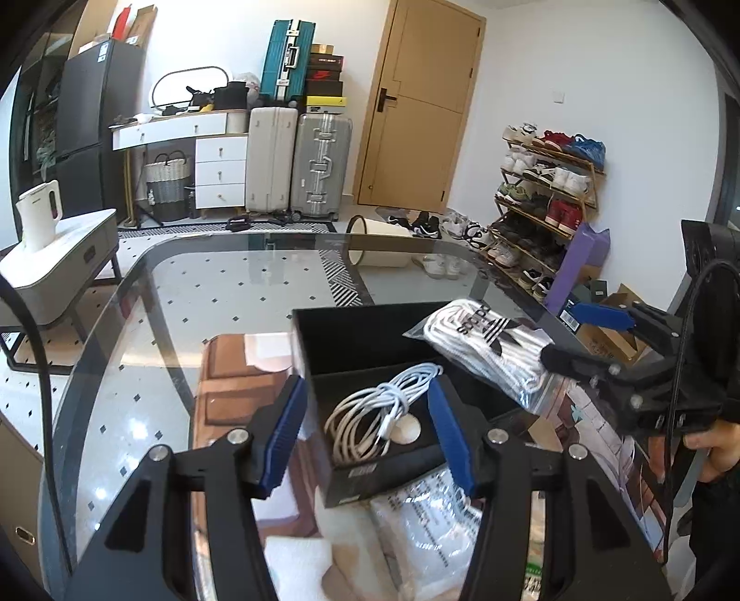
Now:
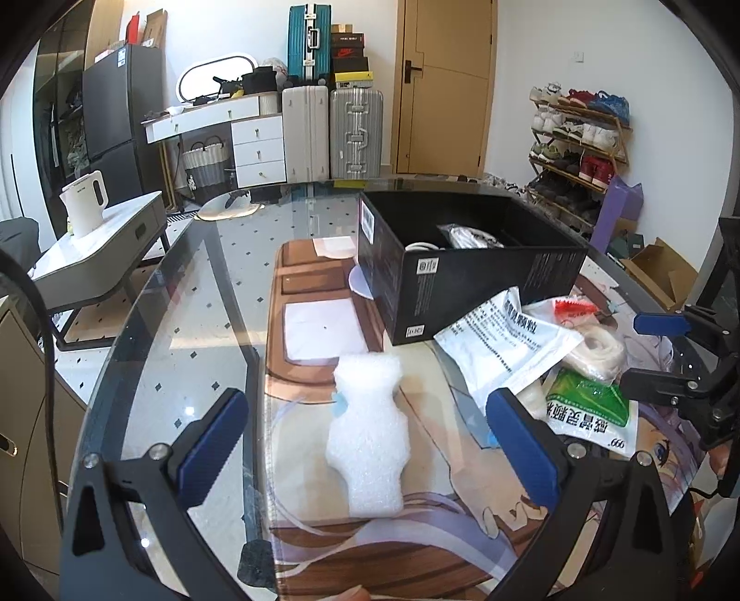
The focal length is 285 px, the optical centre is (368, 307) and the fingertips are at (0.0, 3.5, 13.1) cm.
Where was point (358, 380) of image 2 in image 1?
[287, 569]
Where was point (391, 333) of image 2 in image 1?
[323, 496]
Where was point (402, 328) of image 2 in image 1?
[334, 499]
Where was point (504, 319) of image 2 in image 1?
[450, 498]
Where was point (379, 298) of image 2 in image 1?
[312, 442]
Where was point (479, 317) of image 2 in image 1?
[422, 492]
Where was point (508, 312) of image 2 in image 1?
[455, 491]
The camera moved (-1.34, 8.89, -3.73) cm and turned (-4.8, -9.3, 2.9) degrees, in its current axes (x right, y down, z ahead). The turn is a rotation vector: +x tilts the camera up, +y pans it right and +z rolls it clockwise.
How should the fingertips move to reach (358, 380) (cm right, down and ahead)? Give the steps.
Same point in image 1: (287, 569)
Lens distortion: too large to triangulate
Depth ~ 14.8 cm
Right of the camera = (x - centre x) * depth / focal length = (358 - 368) * 14.8 / 285 = -0.5 cm
Down from the camera = (y - centre y) * depth / focal length = (380 - 307) * 14.8 / 285 = 3.8 cm
Offset = (right, down, depth) - fingertips = (-0.5, 3.8, 14.8) - (0.0, 3.5, 13.1) = (-0.5, 0.3, 1.7) cm
Between the fingers? no
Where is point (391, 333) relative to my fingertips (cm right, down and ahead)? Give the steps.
Same point in image 1: (323, 496)
Lens distortion: too large to triangulate
Depth ~ 19.5 cm
Right of the camera = (x - centre x) * depth / focal length = (391 - 368) * 19.5 / 285 = 1.6 cm
Down from the camera = (y - centre y) * depth / focal length = (333 - 307) * 19.5 / 285 = 1.8 cm
Offset = (right, down, depth) - fingertips = (1.6, 1.8, 19.5) - (0.0, 3.5, 13.1) = (1.6, -1.7, 6.4) cm
Between the fingers? no
